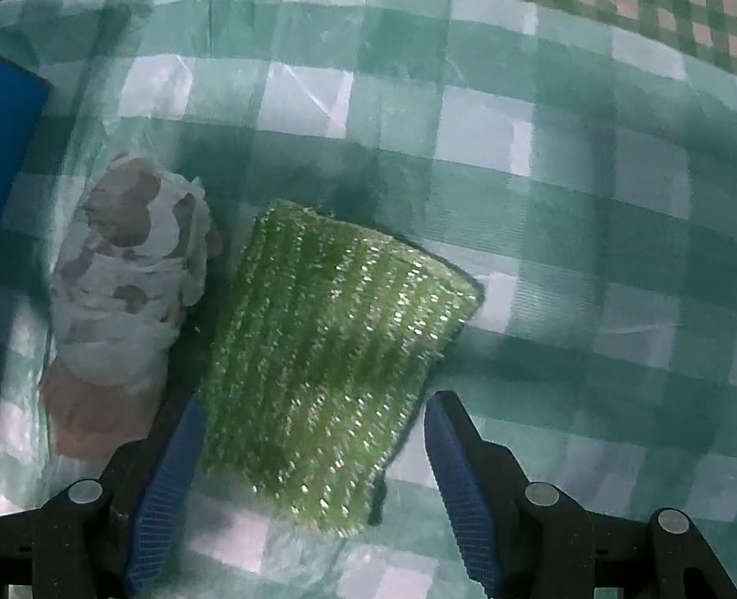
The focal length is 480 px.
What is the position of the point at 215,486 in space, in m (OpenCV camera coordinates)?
(-0.060, 0.076, 0.175)

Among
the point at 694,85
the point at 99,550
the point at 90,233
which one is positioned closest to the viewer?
the point at 99,550

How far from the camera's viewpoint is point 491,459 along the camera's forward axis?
0.305 feet

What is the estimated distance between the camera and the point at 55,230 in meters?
0.18

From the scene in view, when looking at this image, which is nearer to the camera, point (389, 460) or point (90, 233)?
point (90, 233)

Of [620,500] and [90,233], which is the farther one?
[620,500]

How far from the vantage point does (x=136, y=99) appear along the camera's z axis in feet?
0.58

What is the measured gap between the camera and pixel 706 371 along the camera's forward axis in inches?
6.10

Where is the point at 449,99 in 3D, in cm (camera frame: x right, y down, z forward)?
(3.2, -7.4, 16.4)

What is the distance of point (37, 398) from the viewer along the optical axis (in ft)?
0.60

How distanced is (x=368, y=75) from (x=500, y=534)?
0.16 meters

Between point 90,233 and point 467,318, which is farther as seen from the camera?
point 467,318

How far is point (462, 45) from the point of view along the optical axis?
0.536 ft

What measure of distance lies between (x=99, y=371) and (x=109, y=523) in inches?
3.32

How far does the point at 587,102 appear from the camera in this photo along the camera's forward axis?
0.16m

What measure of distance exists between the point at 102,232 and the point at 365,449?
11.3 centimetres

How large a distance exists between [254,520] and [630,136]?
0.21 m

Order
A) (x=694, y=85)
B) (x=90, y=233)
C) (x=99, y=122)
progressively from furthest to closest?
(x=99, y=122) > (x=694, y=85) > (x=90, y=233)

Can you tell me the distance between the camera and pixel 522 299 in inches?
6.42

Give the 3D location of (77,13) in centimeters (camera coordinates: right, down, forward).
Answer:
(-14.8, -15.0, 18.0)

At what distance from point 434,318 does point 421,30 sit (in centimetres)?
11.1

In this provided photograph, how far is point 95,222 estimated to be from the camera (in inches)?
5.15

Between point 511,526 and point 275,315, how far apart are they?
10.8cm
